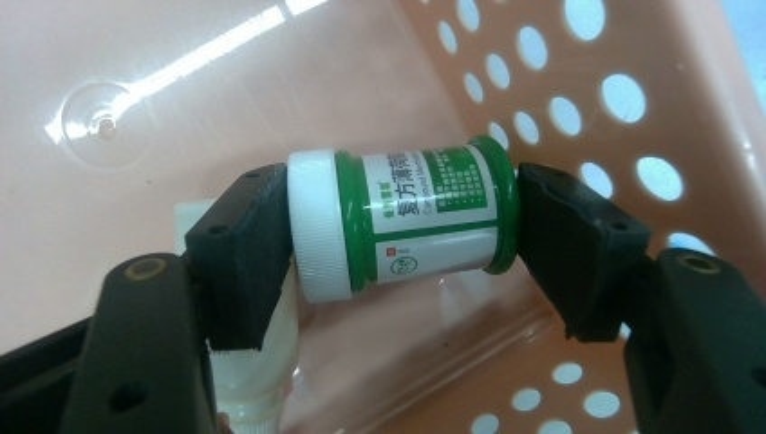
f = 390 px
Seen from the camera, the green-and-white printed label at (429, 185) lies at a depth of 8.7 centimeters.
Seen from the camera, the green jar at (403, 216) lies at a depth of 8.5 centimeters.
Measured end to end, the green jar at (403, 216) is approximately 4.9 centimeters.
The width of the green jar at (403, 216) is 3.0 centimeters.
